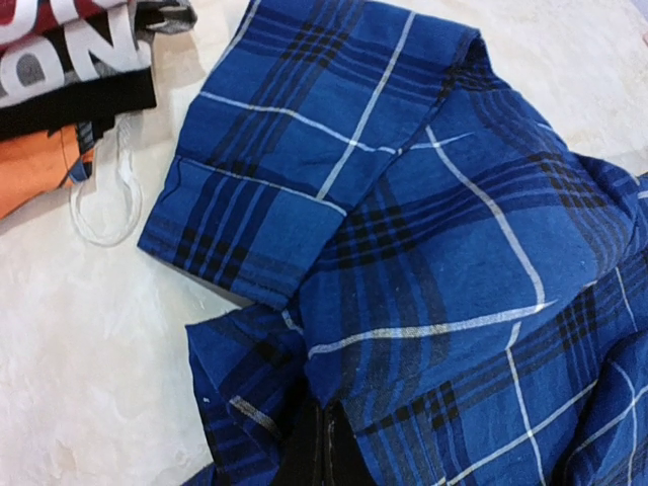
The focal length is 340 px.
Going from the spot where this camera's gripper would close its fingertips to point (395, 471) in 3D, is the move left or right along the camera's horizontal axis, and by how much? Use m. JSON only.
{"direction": "right", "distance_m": 0.035}

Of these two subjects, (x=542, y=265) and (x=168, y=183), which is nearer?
(x=542, y=265)

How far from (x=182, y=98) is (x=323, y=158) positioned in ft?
0.349

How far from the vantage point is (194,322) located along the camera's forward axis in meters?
0.164

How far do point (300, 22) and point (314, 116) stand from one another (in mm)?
69

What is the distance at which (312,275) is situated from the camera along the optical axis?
155 millimetres

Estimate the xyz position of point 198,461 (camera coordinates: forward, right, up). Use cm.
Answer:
(14.6, -6.4, -11.6)

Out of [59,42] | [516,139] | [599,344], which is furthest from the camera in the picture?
[599,344]

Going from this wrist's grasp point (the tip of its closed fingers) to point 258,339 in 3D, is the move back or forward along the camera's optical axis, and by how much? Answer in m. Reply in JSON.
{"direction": "forward", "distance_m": 0.054}

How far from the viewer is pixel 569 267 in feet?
0.403

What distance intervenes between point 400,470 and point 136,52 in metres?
0.235

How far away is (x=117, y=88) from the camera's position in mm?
150

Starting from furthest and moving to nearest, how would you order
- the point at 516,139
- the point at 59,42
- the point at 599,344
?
the point at 599,344
the point at 516,139
the point at 59,42

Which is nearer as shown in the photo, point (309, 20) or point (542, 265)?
point (542, 265)

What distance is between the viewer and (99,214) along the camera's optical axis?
173mm

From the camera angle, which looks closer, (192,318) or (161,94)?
(192,318)

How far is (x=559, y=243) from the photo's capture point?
126mm

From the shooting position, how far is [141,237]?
167 millimetres

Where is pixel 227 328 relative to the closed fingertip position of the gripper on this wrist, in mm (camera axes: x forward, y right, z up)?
(57, -43, 11)

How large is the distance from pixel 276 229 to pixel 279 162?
0.113ft

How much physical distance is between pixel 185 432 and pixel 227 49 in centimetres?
21.9

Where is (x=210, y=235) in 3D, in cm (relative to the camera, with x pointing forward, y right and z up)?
(16.3, -5.5, 0.1)

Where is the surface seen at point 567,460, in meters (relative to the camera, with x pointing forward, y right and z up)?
(0.150, 0.158, -0.143)

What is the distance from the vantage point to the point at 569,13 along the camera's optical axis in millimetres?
286

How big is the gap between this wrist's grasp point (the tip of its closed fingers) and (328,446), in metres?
0.024

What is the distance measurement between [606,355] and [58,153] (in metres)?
0.374

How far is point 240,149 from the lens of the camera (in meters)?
0.171
